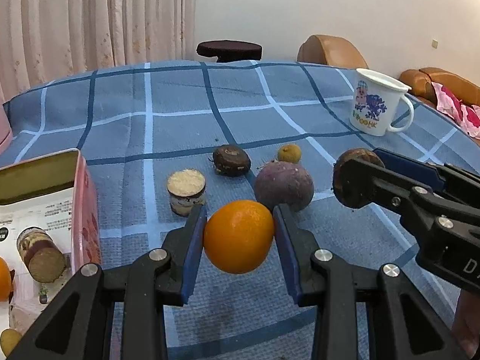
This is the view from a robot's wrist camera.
Give me the depth of the open pink tin.
14.9 centimetres
need width of the dark brown fruit at x=232, y=160
4.0 centimetres
Which is nearer in depth, the purple round fruit at x=284, y=186 or the white printed mug?
the purple round fruit
From where this photo was taken, how far away is the dark brown fruit at x=232, y=160?
23.0 centimetres
Estimate how far from the lens the small yellow fruit at x=289, y=153 is.
25.4 centimetres
What is the Euclidean distance between the open pink tin at x=86, y=208 and the white printed mug at x=376, y=107?
39.7 centimetres
